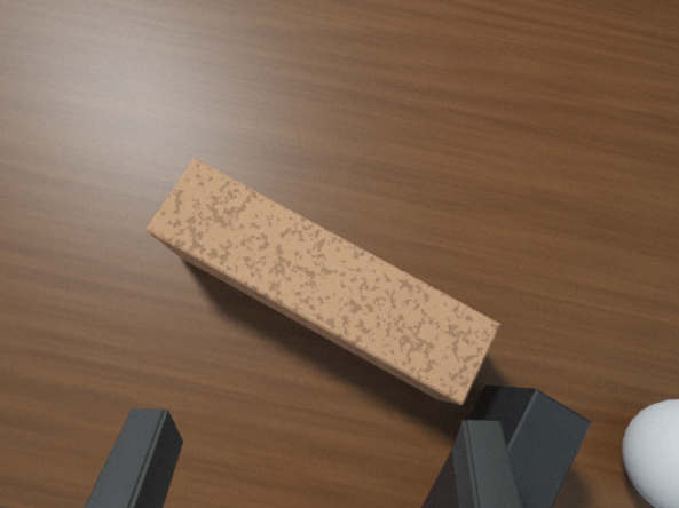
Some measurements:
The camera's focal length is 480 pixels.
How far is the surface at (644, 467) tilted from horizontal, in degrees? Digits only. 77
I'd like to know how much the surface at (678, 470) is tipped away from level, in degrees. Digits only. 48
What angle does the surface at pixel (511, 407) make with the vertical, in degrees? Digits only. 0
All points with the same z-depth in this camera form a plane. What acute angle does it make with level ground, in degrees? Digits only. 14
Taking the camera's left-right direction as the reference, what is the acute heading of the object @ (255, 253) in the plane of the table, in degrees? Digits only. 29
